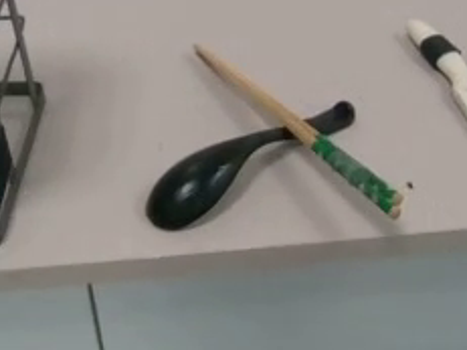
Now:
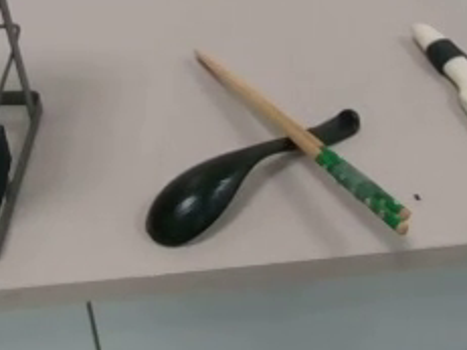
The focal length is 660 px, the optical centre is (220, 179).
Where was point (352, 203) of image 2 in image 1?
[347, 189]
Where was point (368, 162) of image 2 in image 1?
[363, 151]
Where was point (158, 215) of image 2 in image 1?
[158, 200]
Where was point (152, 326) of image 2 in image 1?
[151, 309]
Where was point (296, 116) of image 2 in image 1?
[293, 107]
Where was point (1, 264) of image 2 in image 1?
[5, 245]
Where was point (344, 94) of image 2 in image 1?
[340, 87]
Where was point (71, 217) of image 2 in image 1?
[73, 202]
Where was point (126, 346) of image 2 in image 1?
[125, 330]
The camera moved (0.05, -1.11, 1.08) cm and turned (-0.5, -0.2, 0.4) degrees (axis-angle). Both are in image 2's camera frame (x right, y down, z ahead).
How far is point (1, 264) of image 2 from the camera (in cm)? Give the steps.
Match in image 1: (5, 245)
Lens distortion: small
Without the rotation = (5, 245) rotated by (0.5, 0.2, -0.4) degrees = (8, 241)
Shift in y = 241 - 264 = -23 px
Pixels from centre = 241 - 179 = 62 px
Depth = (focal length × move down - pixels from centre × move ahead) / shift = (660 × (-1.11) - 62 × 1.08) / (-23) = (-732.6 - 66.96) / (-23) = -799.56 / (-23) = 34.8 cm
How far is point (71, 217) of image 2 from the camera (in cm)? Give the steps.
Match in image 1: (73, 202)
Lens distortion: small
Without the rotation = (73, 202) rotated by (0.5, 0.2, -0.4) degrees = (76, 197)
Shift in y = 197 - 217 = -20 px
Pixels from centre = 197 - 179 = 18 px
Depth = (focal length × move down - pixels from centre × move ahead) / shift = (660 × (-1.11) - 18 × 1.08) / (-20) = (-732.6 - 19.44) / (-20) = -752.04 / (-20) = 37.6 cm
